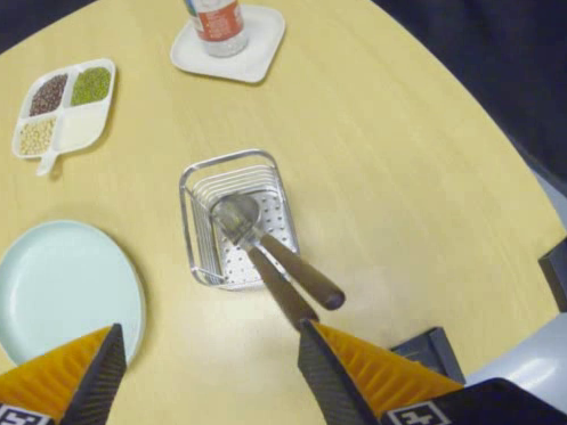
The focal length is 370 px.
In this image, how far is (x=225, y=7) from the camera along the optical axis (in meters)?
0.331

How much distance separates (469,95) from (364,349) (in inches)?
14.95

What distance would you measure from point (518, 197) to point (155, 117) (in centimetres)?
42.2

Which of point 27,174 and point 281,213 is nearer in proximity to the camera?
point 281,213

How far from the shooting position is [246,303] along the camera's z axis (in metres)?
0.317

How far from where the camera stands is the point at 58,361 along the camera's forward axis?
0.097 m

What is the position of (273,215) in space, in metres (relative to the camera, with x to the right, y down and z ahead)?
(-0.009, 0.004, 0.334)

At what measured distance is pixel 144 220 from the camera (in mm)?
352

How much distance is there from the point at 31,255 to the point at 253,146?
283 millimetres

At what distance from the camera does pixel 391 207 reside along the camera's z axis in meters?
0.339

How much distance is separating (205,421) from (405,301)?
0.214 meters

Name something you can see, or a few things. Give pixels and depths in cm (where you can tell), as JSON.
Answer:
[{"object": "table", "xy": [391, 129], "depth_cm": 36.8}, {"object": "fork", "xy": [282, 289]}]

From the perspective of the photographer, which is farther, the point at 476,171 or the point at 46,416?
the point at 476,171

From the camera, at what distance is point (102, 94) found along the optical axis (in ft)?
1.335

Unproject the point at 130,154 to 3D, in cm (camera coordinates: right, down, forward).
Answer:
(-17.1, -7.3, 38.3)

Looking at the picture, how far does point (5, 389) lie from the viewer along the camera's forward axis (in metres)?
0.072

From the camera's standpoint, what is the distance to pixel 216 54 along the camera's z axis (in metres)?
0.406

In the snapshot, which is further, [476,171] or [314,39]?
[314,39]
